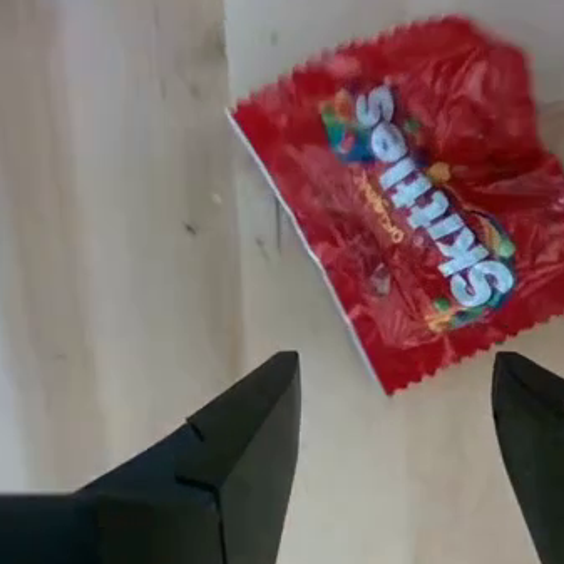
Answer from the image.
(1) Can you tell me how I should move the hand, sideways, vertically and forward or back, to get to the candy packet (cm)? No need to be exact. Spell it out.
Solution: Right: zero centimetres; up: three centimetres; forward: three centimetres.
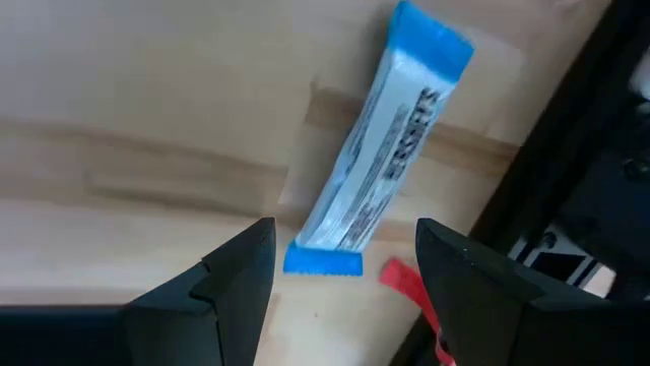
(2) Can you tell me how I should move the hand, sideways, vertically and forward or back, to get to the blue-and-white wrapped bar (cm)? No need to be exact. Spell it out.
Solution: Right: one centimetre; up: three centimetres; forward: one centimetre.
